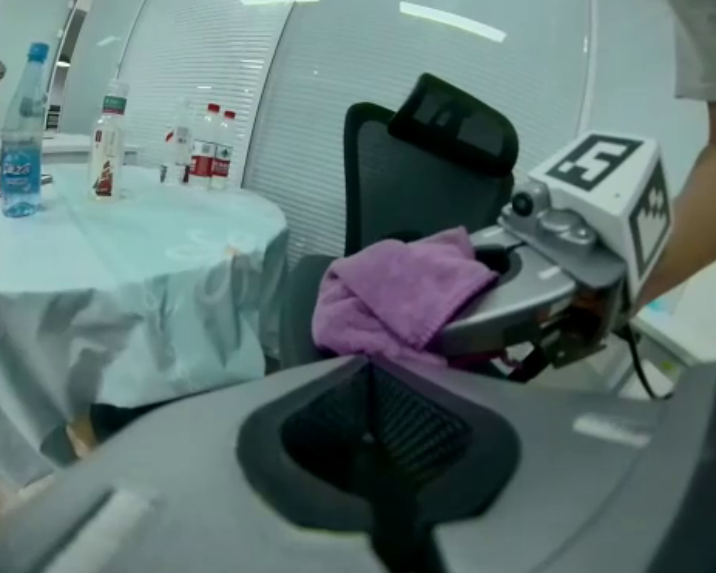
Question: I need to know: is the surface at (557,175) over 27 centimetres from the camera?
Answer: no

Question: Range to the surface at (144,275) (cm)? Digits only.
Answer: 18.3

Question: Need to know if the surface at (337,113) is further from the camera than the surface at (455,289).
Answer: yes

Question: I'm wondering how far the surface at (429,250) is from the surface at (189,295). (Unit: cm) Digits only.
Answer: 24.2

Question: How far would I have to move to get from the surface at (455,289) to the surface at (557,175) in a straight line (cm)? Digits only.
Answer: 11.3

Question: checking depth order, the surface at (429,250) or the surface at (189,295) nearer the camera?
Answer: surface at (429,250)

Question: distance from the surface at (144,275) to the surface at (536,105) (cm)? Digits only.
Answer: 106.2

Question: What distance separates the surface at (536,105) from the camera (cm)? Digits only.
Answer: 51.9

